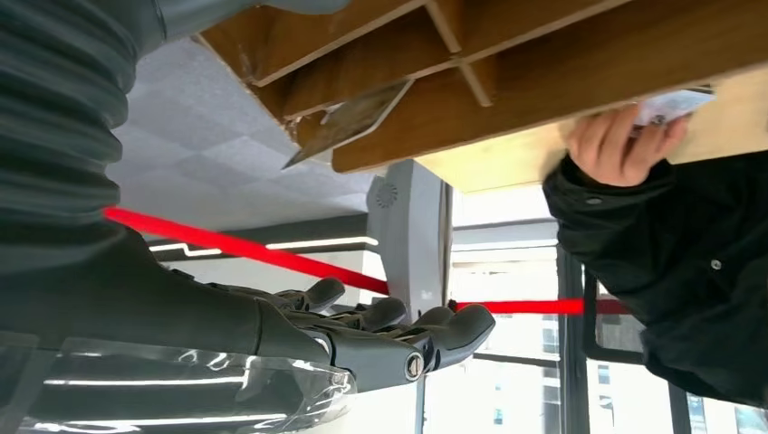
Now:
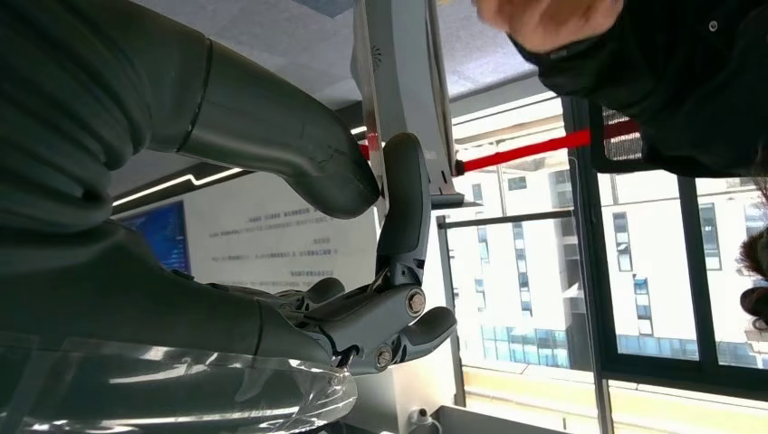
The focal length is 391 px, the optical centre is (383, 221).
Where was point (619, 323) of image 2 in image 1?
out of view
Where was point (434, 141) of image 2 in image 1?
[432, 280]
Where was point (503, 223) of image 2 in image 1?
[485, 360]
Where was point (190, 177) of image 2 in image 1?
[183, 247]
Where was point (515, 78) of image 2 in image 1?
[520, 222]
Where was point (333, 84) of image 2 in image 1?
[346, 194]
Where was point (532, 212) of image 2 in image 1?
[517, 356]
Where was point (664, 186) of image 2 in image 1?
hidden
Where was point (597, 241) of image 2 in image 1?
[580, 396]
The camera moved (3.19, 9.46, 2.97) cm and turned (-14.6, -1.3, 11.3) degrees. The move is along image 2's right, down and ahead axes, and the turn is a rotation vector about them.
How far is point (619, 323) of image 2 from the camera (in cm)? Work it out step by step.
Match in image 1: out of view, so can't triangulate
Depth by eye ≈ 306.6 cm
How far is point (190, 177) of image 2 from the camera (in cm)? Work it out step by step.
Match in image 1: (183, 247)
Lens distortion: small
With the camera's turn undone = (183, 247) rotated by (14.6, 1.3, -11.3) degrees = (193, 185)
Disparity in y = 185 - 177 = 8 px, too small to triangulate
Depth by eye ≈ 450.3 cm
